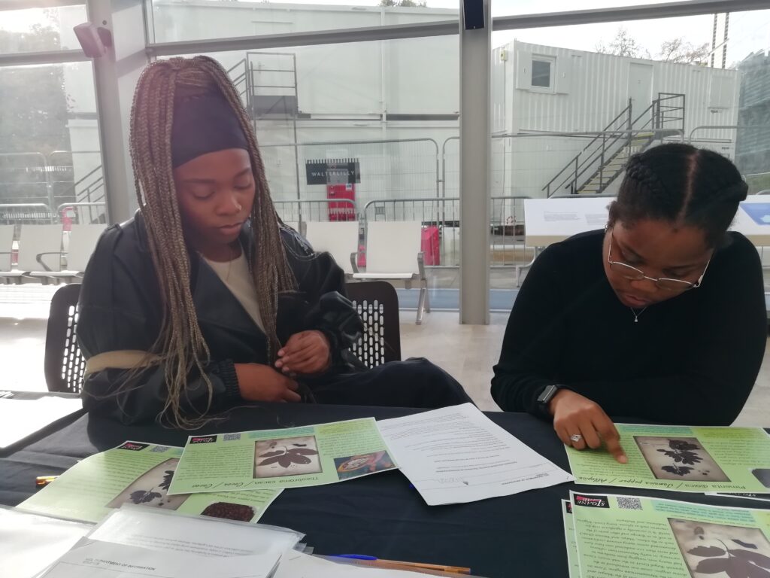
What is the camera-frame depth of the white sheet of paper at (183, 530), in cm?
59.6
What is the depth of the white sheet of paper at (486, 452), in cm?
80.1
